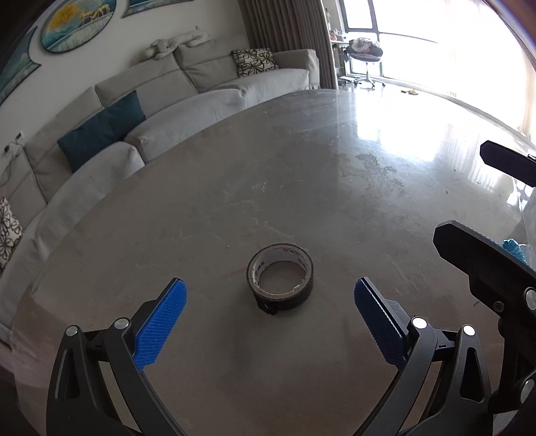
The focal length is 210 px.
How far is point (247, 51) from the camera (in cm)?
139.0
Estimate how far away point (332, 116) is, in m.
0.37
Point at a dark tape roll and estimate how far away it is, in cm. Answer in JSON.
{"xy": [270, 303], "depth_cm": 13.0}
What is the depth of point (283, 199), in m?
0.22
